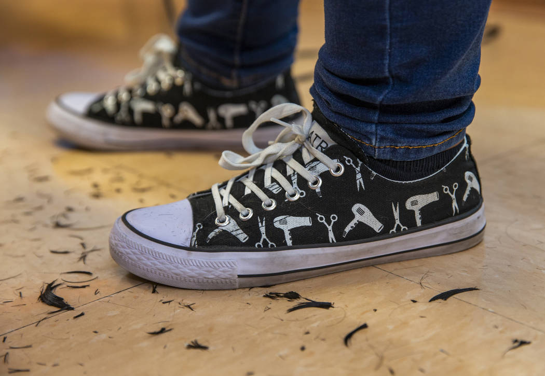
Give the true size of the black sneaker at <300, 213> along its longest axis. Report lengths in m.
0.275 metres
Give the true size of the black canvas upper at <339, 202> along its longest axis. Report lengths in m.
0.212 metres
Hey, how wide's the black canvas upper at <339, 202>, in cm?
8.7 centimetres
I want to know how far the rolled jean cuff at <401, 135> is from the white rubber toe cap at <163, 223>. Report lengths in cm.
18.4 centimetres
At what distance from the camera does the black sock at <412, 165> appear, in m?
0.555 metres
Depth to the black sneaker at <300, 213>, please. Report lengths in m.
0.553 metres
